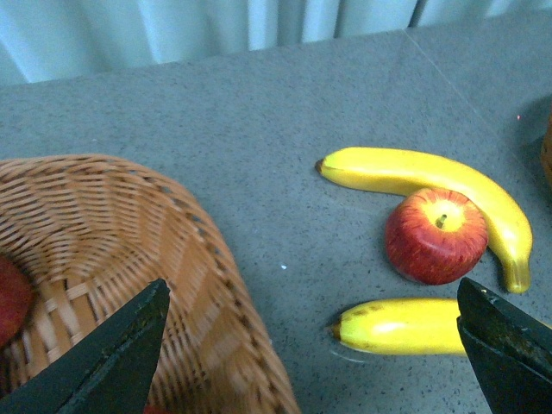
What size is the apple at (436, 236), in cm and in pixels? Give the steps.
Real size: about 6.9 cm
Opposite edges: (436, 188), (436, 284)
Size in the image = 284 - 188 = 96 px
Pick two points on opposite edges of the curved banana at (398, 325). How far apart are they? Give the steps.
Real size: about 3.5 cm
Opposite edges: (398, 298), (398, 354)
Size in the image = 354 - 298 = 56 px
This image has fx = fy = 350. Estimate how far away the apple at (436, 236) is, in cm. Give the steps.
Distance from the camera = focal length * real size / size in the image = 350 * 6.9 / 96 = 25.2 cm
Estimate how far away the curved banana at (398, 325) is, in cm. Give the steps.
Distance from the camera = focal length * real size / size in the image = 350 * 3.5 / 56 = 21.9 cm
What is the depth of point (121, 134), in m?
0.343
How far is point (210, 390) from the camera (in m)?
0.210
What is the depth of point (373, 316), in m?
0.224
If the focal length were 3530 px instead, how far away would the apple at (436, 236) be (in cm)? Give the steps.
Distance from the camera = focal length * real size / size in the image = 3530 * 6.9 / 96 = 253.7 cm
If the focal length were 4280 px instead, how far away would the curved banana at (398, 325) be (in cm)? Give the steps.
Distance from the camera = focal length * real size / size in the image = 4280 * 3.5 / 56 = 267.5 cm
